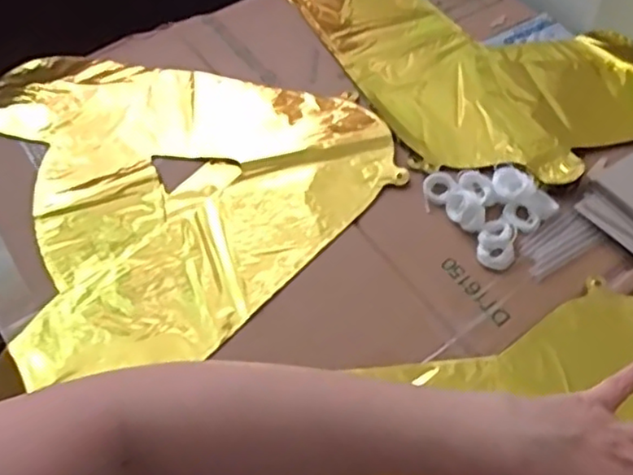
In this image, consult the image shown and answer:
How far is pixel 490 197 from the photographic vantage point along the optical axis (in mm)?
510

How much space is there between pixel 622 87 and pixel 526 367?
12.62 inches

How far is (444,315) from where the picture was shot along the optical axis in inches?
18.41

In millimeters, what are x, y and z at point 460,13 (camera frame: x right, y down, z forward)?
(154, -239, 673)

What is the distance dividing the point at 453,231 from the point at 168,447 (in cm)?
27.2

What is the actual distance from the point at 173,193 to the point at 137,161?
1.89 inches

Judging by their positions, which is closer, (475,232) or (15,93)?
(475,232)

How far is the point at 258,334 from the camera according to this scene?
0.468 m

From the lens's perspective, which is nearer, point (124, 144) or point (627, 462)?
point (627, 462)

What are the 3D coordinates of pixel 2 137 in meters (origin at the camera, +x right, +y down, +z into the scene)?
(-0.280, -0.091, 0.604)

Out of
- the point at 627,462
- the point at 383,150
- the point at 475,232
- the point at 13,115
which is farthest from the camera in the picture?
the point at 13,115

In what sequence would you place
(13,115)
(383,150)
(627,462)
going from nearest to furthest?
(627,462), (383,150), (13,115)

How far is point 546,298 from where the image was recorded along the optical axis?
467 mm

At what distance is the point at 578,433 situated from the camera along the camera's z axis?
0.365 m

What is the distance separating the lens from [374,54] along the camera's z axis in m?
0.638

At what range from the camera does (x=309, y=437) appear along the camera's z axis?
13.04 inches

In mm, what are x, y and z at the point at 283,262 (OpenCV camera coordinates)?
(-24, 18, 501)

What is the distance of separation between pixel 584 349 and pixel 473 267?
0.097m

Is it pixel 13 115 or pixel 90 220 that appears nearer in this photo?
pixel 90 220

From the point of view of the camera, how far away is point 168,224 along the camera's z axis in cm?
52.4

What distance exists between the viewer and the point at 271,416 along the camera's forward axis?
13.27 inches

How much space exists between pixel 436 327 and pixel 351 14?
0.373 metres
